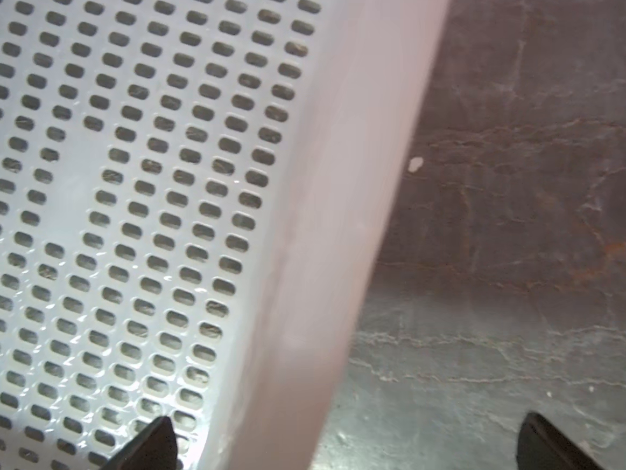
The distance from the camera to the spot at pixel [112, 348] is 7.0 inches.
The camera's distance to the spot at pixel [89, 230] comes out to 7.1 inches.
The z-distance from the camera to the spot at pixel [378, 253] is 6.4 inches.
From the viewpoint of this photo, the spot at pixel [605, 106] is 5.9 inches away.
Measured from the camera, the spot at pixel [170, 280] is 6.9 inches away.
